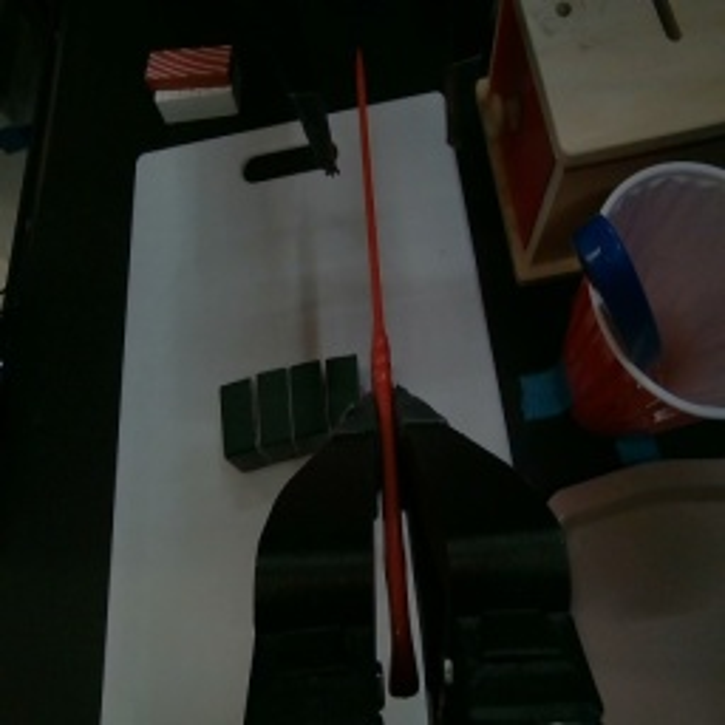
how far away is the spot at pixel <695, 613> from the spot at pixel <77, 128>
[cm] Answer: 56.1 cm
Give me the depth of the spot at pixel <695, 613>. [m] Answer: 0.255 m
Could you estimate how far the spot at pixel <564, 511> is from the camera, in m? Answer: 0.269 m
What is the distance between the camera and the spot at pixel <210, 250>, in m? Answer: 0.359 m
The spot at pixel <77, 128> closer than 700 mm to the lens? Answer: Yes
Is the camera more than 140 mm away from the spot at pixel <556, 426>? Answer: Yes
